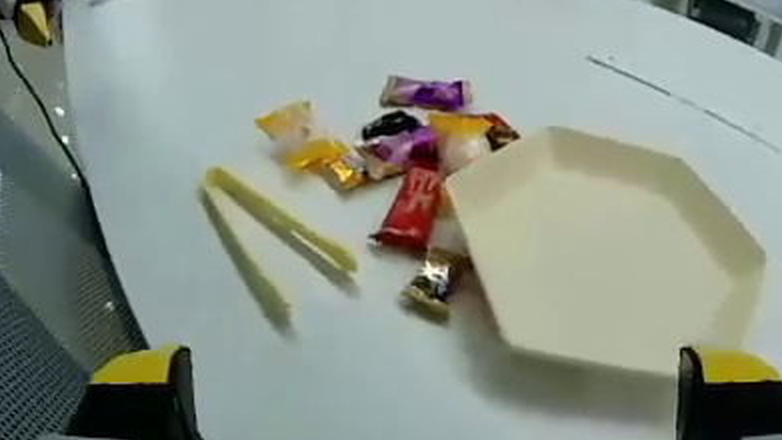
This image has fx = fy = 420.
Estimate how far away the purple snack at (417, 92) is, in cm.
40.1
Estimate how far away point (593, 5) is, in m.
0.853
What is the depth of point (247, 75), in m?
0.438
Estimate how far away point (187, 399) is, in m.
0.078
